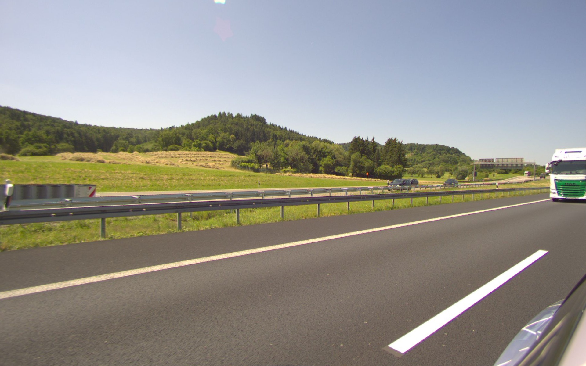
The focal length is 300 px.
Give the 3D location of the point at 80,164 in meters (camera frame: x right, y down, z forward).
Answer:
(-22.47, -1.56, 32.58)

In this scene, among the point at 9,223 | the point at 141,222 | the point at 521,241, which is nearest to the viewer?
the point at 9,223

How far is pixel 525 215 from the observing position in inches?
512

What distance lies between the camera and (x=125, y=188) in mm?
30031

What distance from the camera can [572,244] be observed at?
7120mm

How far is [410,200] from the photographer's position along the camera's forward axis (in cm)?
2047

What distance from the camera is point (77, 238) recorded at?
24.8 ft

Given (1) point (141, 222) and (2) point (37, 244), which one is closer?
(2) point (37, 244)

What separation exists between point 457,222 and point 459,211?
4.59m

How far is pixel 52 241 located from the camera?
284 inches

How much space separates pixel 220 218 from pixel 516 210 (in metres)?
14.0

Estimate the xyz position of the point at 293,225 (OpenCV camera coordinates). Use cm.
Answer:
(14, 143, 984)

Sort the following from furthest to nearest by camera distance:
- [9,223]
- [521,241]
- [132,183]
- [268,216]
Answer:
[132,183]
[268,216]
[521,241]
[9,223]

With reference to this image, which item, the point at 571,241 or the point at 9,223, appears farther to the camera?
the point at 571,241

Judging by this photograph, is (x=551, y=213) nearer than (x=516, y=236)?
No

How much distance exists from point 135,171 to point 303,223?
29.9 metres

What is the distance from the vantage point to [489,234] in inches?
323

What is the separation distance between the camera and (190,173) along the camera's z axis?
3862 cm

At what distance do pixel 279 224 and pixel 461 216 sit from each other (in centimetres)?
787

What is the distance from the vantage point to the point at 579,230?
8998 mm

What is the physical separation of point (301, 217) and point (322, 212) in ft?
4.39

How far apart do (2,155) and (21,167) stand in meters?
10.6

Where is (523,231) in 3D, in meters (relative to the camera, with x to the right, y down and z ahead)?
(6.89, 1.46, 8.91)
